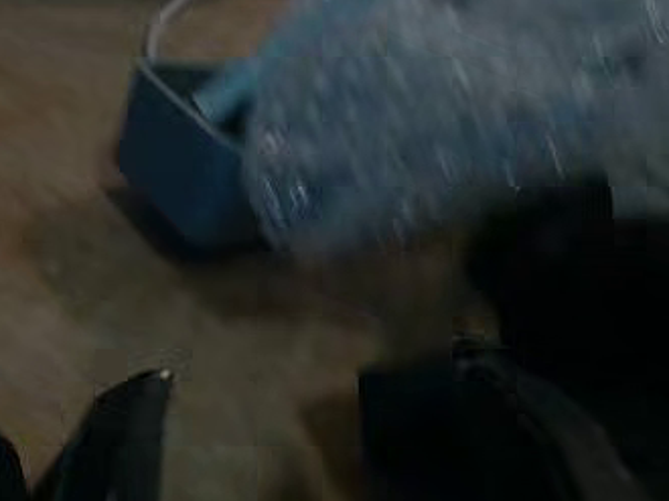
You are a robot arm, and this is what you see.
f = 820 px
* **camera-to-point (73, 445) distance:** 9 centimeters
* **depth at point (426, 61):** 15 centimeters
* **viewer distance to point (211, 327):** 19 centimeters
* **straight-line distance point (487, 197) to point (211, 327):** 7 centimeters
* **point (142, 240) range from camera:** 21 centimeters
* **point (487, 197) depth:** 15 centimeters
